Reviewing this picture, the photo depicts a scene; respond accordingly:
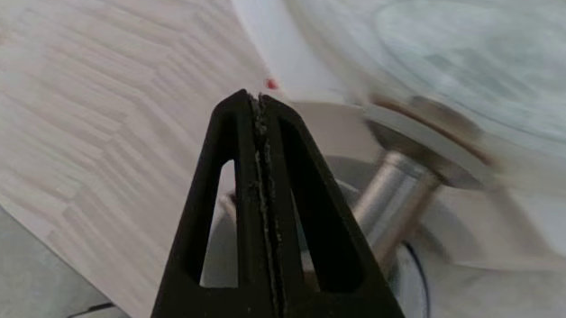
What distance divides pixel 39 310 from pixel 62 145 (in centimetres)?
95.7

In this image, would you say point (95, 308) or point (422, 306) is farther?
point (95, 308)

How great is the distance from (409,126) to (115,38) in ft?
1.12

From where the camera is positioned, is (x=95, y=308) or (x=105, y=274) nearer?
(x=105, y=274)

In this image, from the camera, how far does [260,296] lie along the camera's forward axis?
8.2 centimetres

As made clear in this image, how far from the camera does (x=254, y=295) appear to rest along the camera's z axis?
82 millimetres

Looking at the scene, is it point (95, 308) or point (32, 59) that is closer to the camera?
point (32, 59)

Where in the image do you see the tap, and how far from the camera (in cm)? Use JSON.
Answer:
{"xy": [396, 210], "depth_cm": 13.4}

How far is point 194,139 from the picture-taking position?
396 millimetres

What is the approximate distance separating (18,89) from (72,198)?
104 millimetres

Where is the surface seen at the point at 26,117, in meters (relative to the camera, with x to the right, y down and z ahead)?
(-0.200, -0.032, 0.427)

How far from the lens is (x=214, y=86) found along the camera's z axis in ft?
1.32

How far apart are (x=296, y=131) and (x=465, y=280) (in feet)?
0.87

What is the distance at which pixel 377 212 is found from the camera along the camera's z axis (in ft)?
0.43

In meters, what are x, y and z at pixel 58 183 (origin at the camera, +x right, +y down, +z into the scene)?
(-0.168, 0.018, 0.412)

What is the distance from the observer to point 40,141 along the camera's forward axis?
1.381ft

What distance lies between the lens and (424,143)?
131 millimetres

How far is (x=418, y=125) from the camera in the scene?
131 millimetres
